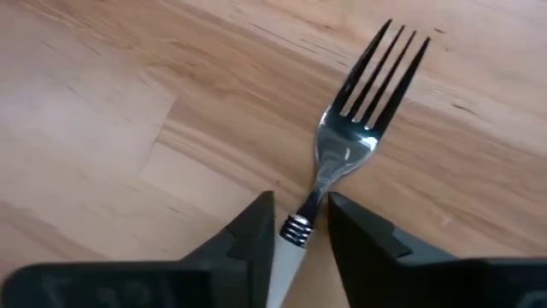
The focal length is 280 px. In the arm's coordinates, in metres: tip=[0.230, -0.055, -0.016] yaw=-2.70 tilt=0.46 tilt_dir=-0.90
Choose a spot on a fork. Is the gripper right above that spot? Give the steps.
Fork: at (348, 136)
Spot straight below the gripper: (305, 201)
Gap right in the picture ≈ 0.016 m
Gap up in the picture ≈ 0.025 m
Picture right, in the arm's axes = (cos(yaw), sin(yaw)) = (cos(-2.70), sin(-2.70)) = (-0.904, -0.427)
Picture up, in the arm's axes = (-sin(yaw), cos(yaw)) = (0.427, -0.904)
Move = gap right × picture right + gap up × picture up = 0.016 × (-0.904, -0.427) + 0.025 × (0.427, -0.904) = (-0.004, -0.029) m
Target = tip + move = (0.230, -0.055) + (-0.004, -0.029) = (0.226, -0.084) m
Distance to move = √((-0.004)² + (-0.029)²) = 0.029 m
Lined up (within 0.02 m)? 0.029 ≥ 0.02, so no
